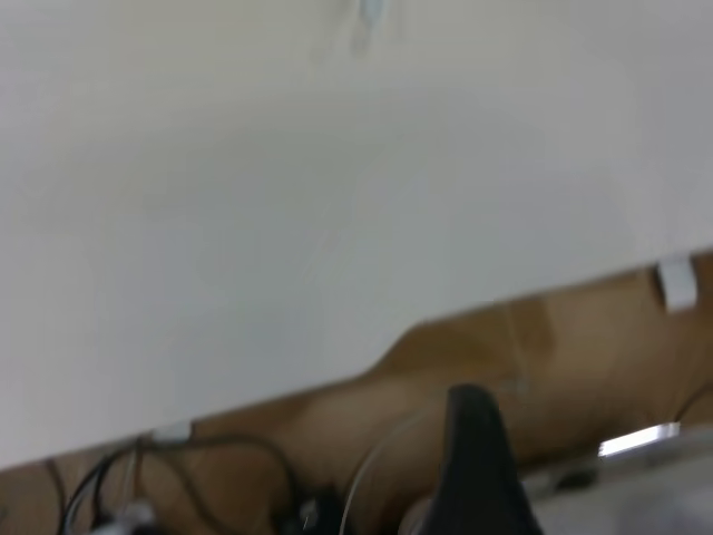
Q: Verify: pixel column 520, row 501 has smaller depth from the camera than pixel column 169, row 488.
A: yes
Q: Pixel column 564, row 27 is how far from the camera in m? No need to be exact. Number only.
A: 0.52
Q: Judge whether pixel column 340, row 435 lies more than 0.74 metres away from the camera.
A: yes
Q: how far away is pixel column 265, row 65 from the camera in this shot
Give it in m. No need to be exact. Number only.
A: 0.50
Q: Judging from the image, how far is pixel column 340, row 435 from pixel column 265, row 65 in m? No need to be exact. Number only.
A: 0.77
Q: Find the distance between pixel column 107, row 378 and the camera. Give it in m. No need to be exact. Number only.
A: 0.46
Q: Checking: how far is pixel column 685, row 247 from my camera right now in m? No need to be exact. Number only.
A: 0.50
